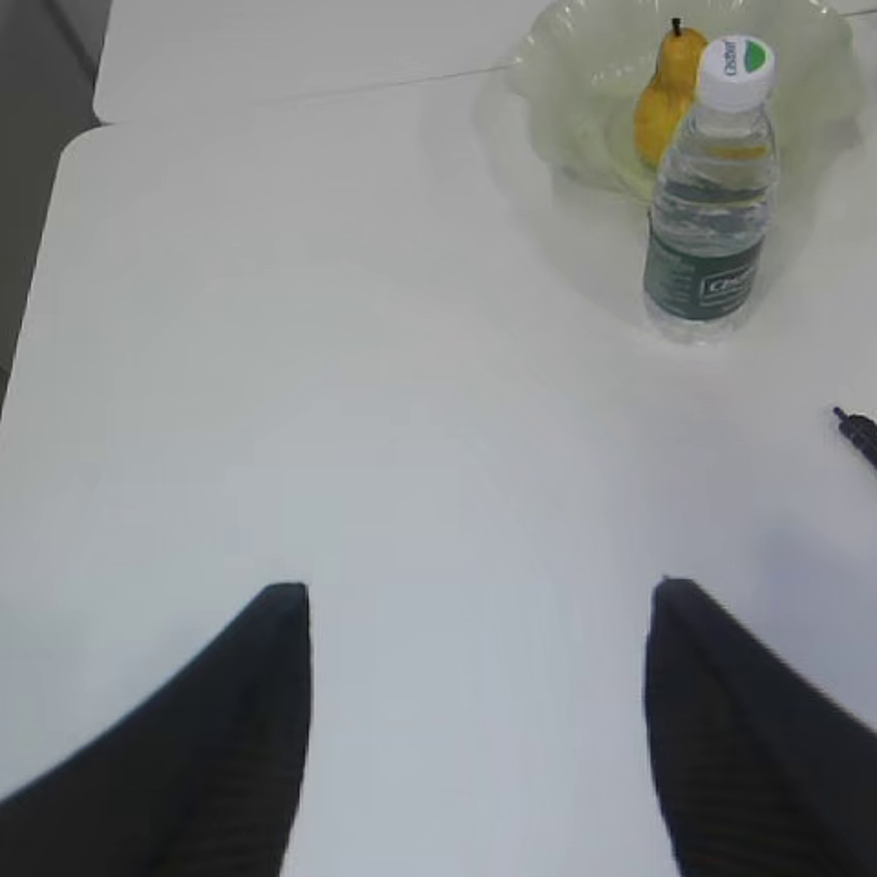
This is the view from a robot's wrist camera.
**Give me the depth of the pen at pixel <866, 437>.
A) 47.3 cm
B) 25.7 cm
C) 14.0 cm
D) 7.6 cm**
A)

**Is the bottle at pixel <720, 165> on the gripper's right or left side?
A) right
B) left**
A)

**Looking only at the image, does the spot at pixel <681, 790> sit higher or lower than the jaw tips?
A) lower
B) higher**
A)

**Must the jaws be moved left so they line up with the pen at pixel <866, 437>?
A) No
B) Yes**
A)

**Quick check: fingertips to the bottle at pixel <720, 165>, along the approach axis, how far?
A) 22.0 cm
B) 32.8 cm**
B)

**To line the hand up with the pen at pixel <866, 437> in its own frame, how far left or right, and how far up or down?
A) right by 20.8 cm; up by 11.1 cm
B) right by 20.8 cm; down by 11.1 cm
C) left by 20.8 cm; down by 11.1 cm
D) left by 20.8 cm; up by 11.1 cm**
B)

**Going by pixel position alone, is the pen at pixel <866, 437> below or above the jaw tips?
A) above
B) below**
A)

